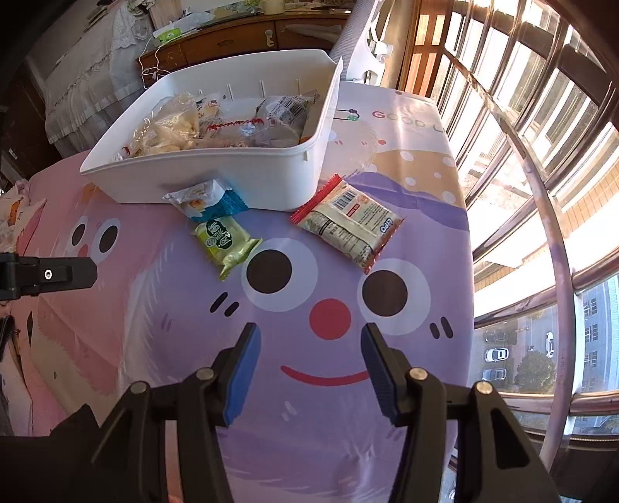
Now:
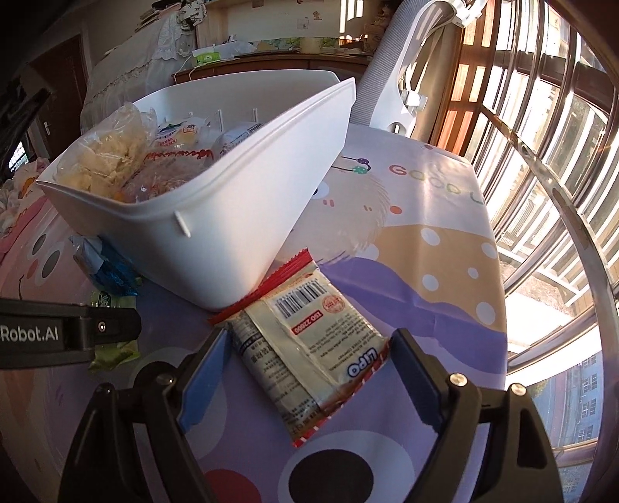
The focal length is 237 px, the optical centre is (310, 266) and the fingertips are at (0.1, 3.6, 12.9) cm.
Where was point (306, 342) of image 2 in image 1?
[356, 220]
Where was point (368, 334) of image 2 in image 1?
[384, 211]
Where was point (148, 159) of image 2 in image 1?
[210, 130]
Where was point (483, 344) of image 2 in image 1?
[449, 213]
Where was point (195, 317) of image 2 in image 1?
[279, 218]
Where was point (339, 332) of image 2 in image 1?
[371, 212]
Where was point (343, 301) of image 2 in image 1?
[367, 197]
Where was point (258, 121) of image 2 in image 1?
[270, 91]
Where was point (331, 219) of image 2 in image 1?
[344, 152]
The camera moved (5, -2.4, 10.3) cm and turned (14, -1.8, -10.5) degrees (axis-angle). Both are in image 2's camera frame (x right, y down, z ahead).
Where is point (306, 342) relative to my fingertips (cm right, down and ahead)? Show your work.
Match in image 1: (356, 220)
Lens distortion: too large to triangulate
Estimated depth ≈ 10.6 cm
Right of the camera = (x - centre x) · depth / focal length = (306 - 310) · 10.6 / 237 = -0.2 cm
Down from the camera = (y - centre y) · depth / focal length = (342 - 266) · 10.6 / 237 = 3.4 cm
Offset = (right, down, depth) - fingertips = (-0.2, 3.4, 10.6) - (0.1, 3.6, 12.9) = (-0.3, -0.2, -2.3) cm
Is that point where the fingertips would close? yes
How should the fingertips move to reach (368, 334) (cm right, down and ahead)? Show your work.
Match in image 1: (384, 211)
Lens distortion: too large to triangulate
Estimated depth ≈ 11.0 cm
Right of the camera ≈ 2.8 cm
Down from the camera ≈ 3.3 cm
Offset = (right, down, depth) - fingertips = (2.8, 3.3, 11.0) - (0.1, 3.6, 12.9) = (2.7, -0.3, -1.9) cm
Is that point where the fingertips would close? maybe
